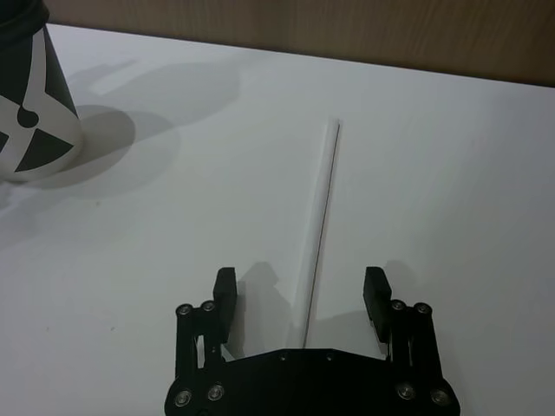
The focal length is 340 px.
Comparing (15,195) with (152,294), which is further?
(15,195)

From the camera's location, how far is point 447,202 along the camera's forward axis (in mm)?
225

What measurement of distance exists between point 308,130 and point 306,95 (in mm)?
44

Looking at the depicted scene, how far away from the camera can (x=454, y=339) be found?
174 mm

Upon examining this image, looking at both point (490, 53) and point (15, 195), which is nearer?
point (15, 195)

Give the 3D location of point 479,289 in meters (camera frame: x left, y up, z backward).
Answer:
(-0.113, -0.045, -0.188)

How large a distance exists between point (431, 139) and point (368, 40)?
0.12m

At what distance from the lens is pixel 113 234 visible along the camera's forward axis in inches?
8.27

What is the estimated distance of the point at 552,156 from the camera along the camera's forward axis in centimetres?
25.5

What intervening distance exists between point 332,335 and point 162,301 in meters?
0.09

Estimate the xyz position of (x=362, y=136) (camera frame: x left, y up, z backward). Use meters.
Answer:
(-0.067, 0.055, -0.263)

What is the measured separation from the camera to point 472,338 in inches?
6.78

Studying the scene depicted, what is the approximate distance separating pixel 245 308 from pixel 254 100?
17.8 centimetres

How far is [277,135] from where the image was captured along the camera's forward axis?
263mm

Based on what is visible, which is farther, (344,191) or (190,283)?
(344,191)

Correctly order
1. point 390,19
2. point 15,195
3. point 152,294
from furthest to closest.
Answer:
point 390,19 → point 15,195 → point 152,294

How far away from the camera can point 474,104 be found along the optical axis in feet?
0.94

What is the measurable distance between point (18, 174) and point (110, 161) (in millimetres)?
58

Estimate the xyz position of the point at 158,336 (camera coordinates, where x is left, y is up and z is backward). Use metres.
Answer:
(0.060, -0.066, -0.175)

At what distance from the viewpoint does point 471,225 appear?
21.4 centimetres

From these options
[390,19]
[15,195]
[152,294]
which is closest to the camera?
[152,294]

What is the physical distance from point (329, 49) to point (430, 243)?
220 millimetres

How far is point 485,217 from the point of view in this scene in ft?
0.72
